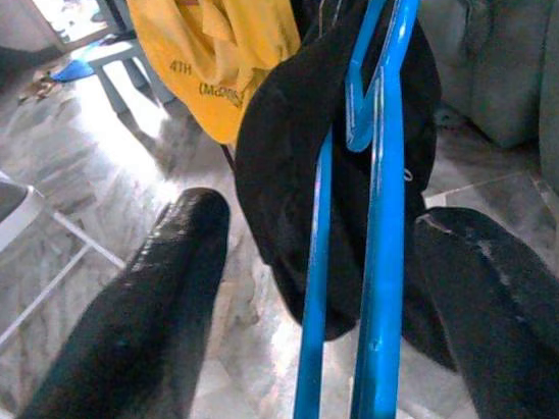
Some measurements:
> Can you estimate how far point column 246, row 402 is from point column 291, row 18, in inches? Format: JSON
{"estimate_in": 29.3}
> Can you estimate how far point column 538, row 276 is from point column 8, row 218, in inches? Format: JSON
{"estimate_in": 39.3}
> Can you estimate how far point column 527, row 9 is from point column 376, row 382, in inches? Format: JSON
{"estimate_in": 37.3}
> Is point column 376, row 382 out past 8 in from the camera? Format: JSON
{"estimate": false}
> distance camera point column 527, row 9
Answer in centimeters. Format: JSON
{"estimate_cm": 78.1}
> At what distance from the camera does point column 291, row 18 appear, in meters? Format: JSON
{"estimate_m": 0.622}
